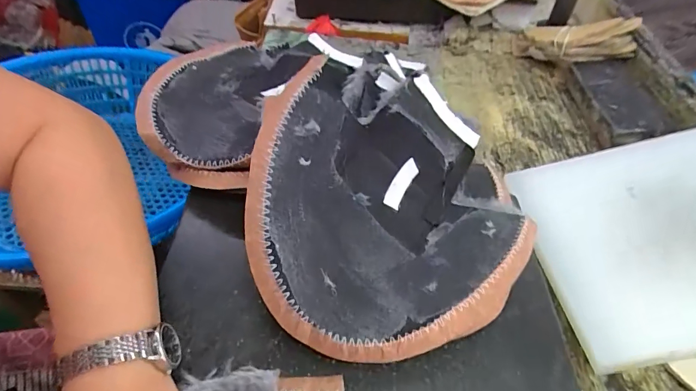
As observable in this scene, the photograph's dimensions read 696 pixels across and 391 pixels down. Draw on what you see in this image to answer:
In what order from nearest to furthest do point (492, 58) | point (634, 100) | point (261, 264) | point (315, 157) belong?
point (261, 264)
point (315, 157)
point (634, 100)
point (492, 58)

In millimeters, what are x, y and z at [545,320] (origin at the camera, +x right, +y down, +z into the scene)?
(152, 96, 308)

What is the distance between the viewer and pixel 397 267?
0.287 meters

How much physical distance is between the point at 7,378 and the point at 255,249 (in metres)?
0.290

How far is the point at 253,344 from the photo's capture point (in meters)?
0.279

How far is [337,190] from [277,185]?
0.047 metres

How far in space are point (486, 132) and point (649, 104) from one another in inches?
7.49

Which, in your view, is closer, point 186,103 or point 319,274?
point 319,274

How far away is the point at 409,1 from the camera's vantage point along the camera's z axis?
0.704m

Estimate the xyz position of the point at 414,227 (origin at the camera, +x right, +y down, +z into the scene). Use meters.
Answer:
(0.052, 0.025, 0.312)

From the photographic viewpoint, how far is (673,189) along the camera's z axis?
0.354 m

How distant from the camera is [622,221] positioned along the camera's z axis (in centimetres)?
35.9

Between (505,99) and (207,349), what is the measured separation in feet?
1.580

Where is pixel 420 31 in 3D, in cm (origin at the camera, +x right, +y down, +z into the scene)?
(12.3, -27.9, 68.1)

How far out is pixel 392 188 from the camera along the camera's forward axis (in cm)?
31.9

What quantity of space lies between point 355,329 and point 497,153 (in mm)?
308

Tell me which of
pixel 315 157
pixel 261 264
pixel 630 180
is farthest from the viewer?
pixel 630 180

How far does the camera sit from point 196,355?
0.883 ft

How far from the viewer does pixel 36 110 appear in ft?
0.862

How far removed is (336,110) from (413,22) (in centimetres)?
47.0

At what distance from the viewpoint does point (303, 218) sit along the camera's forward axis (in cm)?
28.7

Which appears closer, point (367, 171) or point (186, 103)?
point (367, 171)

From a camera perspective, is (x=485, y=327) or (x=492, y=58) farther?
(x=492, y=58)
